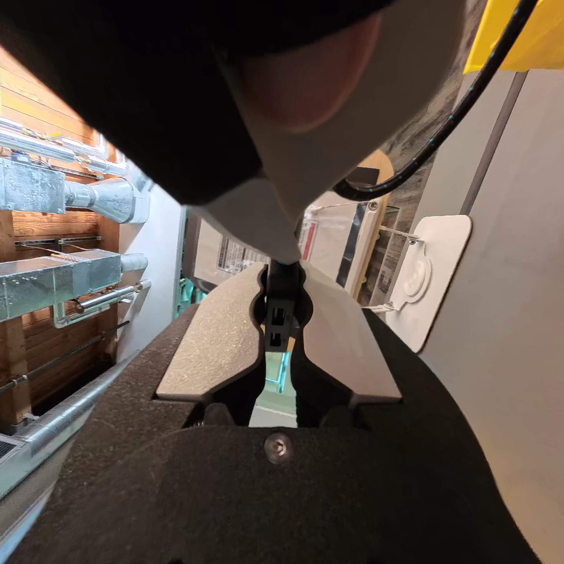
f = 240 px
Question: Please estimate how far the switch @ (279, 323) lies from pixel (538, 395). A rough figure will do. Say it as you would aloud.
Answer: twenty-four centimetres

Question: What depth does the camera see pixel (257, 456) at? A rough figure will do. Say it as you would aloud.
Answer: five centimetres

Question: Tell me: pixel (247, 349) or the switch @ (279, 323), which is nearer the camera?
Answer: pixel (247, 349)

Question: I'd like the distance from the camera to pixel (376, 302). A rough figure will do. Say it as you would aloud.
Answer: two hundred sixty-eight centimetres

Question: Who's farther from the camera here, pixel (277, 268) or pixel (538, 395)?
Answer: pixel (538, 395)

